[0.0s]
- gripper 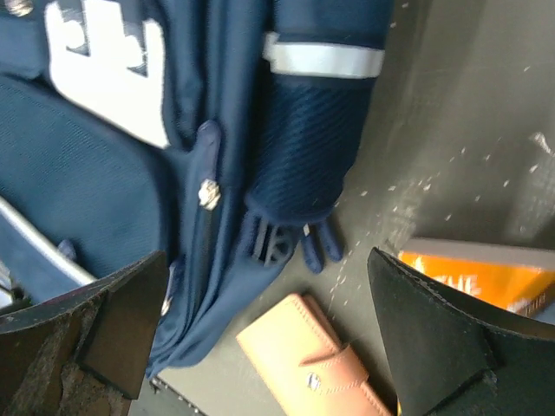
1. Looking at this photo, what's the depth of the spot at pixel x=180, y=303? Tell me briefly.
Maybe 22.2 centimeters.
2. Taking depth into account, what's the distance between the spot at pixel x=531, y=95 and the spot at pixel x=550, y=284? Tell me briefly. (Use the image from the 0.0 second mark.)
Straight line: 7.6 centimeters.
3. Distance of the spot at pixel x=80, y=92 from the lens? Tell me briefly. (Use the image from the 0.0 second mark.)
The spot at pixel x=80, y=92 sits about 20.9 centimeters away.
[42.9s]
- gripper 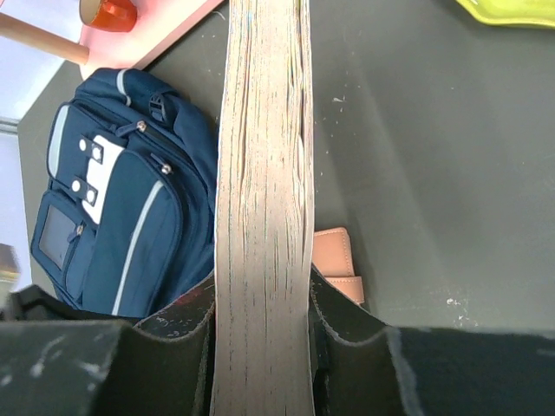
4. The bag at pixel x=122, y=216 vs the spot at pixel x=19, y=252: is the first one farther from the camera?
No.
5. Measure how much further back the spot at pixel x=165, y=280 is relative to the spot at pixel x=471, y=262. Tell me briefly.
Just about 8.8 centimeters.
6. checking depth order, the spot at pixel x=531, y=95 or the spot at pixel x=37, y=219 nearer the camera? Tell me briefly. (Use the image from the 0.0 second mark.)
The spot at pixel x=531, y=95 is the nearer one.
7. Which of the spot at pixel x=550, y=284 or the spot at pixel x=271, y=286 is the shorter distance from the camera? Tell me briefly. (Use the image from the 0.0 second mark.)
The spot at pixel x=550, y=284 is nearer the lens.
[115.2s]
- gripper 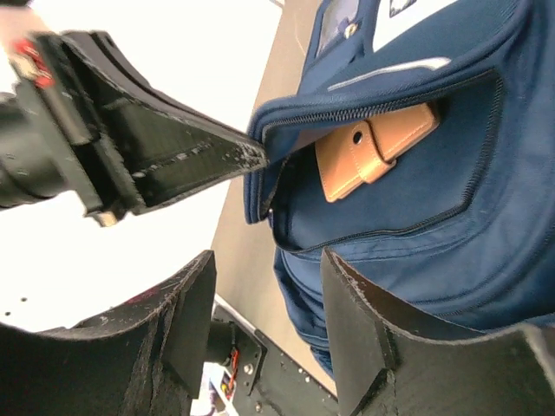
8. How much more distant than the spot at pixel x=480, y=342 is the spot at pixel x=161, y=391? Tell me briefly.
Just about 3.4 centimeters.
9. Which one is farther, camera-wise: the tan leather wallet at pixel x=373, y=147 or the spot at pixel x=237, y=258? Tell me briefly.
It would be the spot at pixel x=237, y=258.
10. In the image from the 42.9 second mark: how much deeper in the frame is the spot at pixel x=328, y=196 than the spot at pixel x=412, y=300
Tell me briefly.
Around 4.7 centimeters deeper.
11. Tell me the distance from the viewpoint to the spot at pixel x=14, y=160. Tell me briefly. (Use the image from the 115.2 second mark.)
Maybe 17.2 centimeters.
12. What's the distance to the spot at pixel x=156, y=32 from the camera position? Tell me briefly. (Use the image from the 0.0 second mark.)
About 15.7 centimeters from the camera.
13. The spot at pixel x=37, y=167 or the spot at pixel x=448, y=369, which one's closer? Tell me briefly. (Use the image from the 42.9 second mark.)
The spot at pixel x=448, y=369 is closer to the camera.
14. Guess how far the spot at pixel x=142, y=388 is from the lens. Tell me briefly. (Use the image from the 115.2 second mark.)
The depth is 6.5 centimeters.
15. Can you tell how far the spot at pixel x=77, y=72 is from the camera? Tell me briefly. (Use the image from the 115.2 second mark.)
Depth: 15.6 centimeters.
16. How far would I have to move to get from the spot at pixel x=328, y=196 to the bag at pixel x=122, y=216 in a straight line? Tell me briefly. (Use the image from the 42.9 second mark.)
Close to 24.0 centimeters.
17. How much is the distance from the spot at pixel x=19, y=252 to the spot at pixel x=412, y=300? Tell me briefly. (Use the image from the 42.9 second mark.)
Straight line: 86.1 centimeters.
